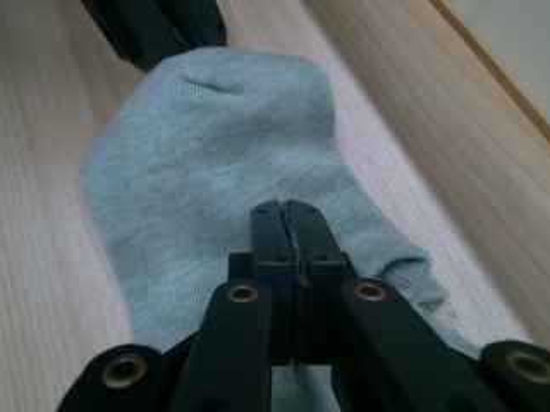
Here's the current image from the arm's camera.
At what distance from the camera does pixel (353, 78) appear? Give it in millimeters. Reply in plain English.

Pixel (353, 78) sits about 135 millimetres away.

How far away does pixel (549, 76) sit from the point where this was shot? Give it in millimeters. Reply in plain English.

It's about 115 millimetres away.

Check if pixel (42, 356) is closer to camera than pixel (526, 109). Return a boolean.

True

I'd like to know the distance between pixel (67, 237) and pixel (42, 356). Give it in millimeters. Reply in plain English.

Roughly 36 millimetres.

How far is pixel (67, 237) from me, looking through this camera? Give it in millimeters. Reply in plain English.

Looks like 116 millimetres.

